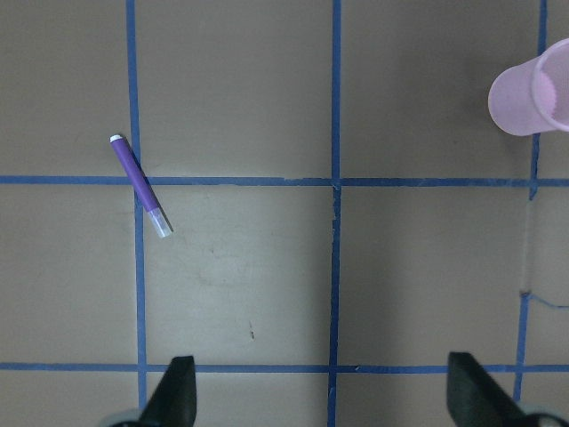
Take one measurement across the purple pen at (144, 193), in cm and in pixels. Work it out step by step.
Physical size: about 13.4 cm
Opposite edges: (115, 135), (166, 236)
Size in pixels = sqrt((166 - 115)^2 + (236 - 135)^2) = 113 px
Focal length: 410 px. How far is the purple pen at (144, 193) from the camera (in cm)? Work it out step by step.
Distance from the camera = focal length * physical size / size in pixels = 410 * 13.4 / 113 = 48.6 cm
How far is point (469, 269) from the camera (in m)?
0.519
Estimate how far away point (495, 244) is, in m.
0.516
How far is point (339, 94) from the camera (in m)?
0.494
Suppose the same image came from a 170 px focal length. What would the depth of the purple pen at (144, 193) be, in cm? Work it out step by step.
Distance from the camera = focal length * physical size / size in pixels = 170 * 13.4 / 113 = 20.2 cm
